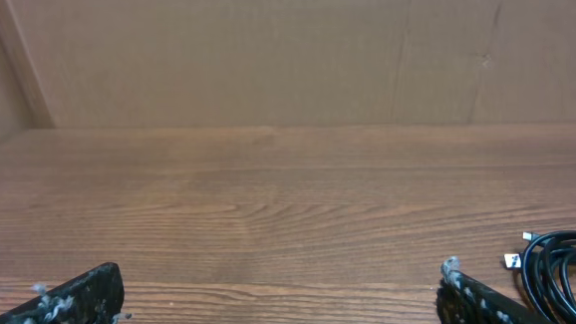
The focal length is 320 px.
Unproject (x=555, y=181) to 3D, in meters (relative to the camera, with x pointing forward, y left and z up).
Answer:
(0.423, -0.351, -0.026)

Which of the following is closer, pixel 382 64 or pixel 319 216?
pixel 319 216

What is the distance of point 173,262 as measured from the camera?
0.32 m

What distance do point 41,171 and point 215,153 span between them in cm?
26.9

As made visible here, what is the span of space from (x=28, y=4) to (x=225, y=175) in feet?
1.48

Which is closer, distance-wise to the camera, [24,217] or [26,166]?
[24,217]

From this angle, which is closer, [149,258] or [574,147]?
[149,258]

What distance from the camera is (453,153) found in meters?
0.50

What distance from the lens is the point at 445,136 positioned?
55.3 cm

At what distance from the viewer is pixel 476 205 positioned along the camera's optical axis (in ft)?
1.27

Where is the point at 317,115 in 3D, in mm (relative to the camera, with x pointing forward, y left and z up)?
(614, -55, 88)

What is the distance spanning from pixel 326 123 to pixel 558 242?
396 mm

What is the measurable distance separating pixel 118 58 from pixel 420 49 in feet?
1.73

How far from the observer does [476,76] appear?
1.867ft

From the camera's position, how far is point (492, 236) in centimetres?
34.1

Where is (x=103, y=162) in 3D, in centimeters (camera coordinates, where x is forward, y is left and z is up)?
(51.7, 29.8, 0.0)

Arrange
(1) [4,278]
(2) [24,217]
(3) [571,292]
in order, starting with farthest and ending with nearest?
1. (2) [24,217]
2. (1) [4,278]
3. (3) [571,292]

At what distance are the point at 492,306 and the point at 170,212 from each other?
376 millimetres

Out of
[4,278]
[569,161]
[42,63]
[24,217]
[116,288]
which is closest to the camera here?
[116,288]

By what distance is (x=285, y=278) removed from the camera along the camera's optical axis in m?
0.30

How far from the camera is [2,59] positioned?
0.58 m

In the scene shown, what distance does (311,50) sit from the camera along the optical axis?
558 millimetres

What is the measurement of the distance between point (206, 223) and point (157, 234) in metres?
0.06
